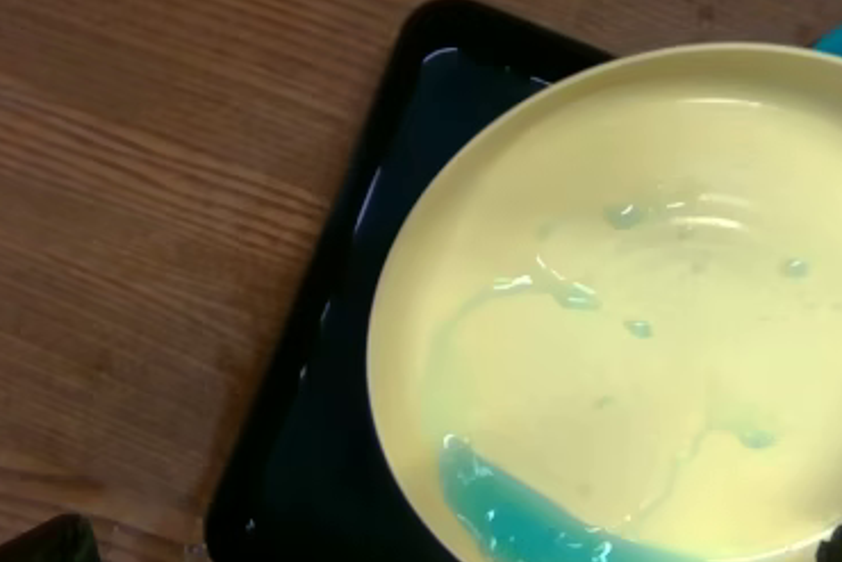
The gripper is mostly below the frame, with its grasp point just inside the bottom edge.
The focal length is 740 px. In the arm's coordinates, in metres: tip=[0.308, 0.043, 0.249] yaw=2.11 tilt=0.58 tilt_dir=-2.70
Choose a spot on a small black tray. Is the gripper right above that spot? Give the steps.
Small black tray: at (392, 183)
Going straight down, the gripper lands at: (428, 458)
Gap right in the picture: about -0.016 m
Gap up in the picture: about 0.118 m
Picture right, in the arm's axes = (cos(yaw), sin(yaw)) = (cos(2.11), sin(2.11)) = (-0.513, 0.858)
Picture up, in the arm's axes = (-sin(yaw), cos(yaw)) = (-0.858, -0.513)
Move = gap right * picture right + gap up * picture up = -0.016 * (-0.513, 0.858) + 0.118 * (-0.858, -0.513) = (-0.093, -0.074) m
New position = tip + move = (0.308, 0.043) + (-0.093, -0.074) = (0.215, -0.031) m
Distance to move = sqrt((-0.093)^2 + (-0.074)^2) = 0.119 m
Lined up (within 0.02 m)? 0.119 >= 0.02, so no
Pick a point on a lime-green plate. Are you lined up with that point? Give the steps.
Lime-green plate: at (708, 317)
Going straight down, the gripper lands at: (428, 458)
Gap right in the picture: about 0.080 m
Gap up in the picture: about 0.042 m
Picture right, in the arm's axes = (cos(yaw), sin(yaw)) = (cos(2.11), sin(2.11)) = (-0.513, 0.858)
Picture up, in the arm's axes = (-sin(yaw), cos(yaw)) = (-0.858, -0.513)
Move = gap right * picture right + gap up * picture up = 0.080 * (-0.513, 0.858) + 0.042 * (-0.858, -0.513) = (-0.077, 0.047) m
New position = tip + move = (0.308, 0.043) + (-0.077, 0.047) = (0.231, 0.090) m
Distance to move = sqrt((-0.077)^2 + 0.047^2) = 0.090 m
Lined up (within 0.02 m)? 0.090 >= 0.02, so no
